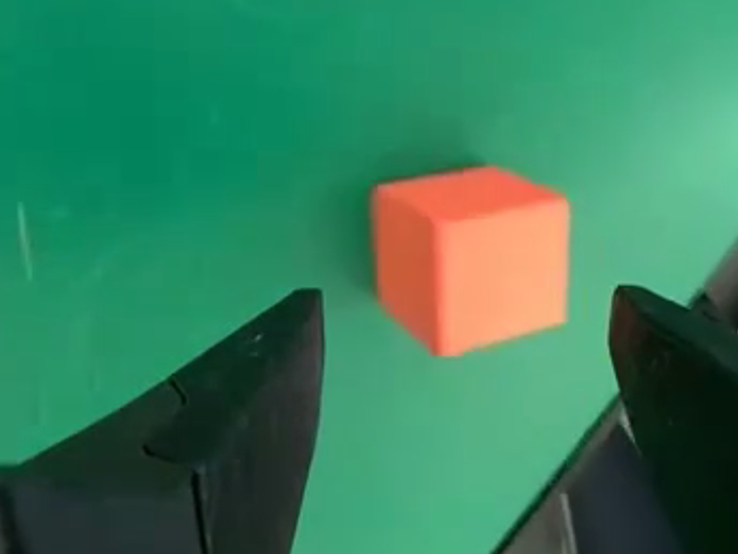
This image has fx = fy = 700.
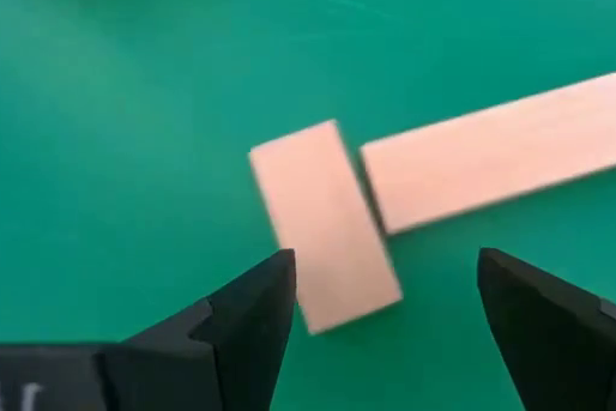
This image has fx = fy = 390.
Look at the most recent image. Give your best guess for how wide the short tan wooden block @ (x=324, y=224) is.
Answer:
1.1in
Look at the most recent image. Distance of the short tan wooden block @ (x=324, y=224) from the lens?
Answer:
4.4in
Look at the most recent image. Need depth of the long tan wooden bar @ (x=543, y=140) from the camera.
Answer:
4.4in
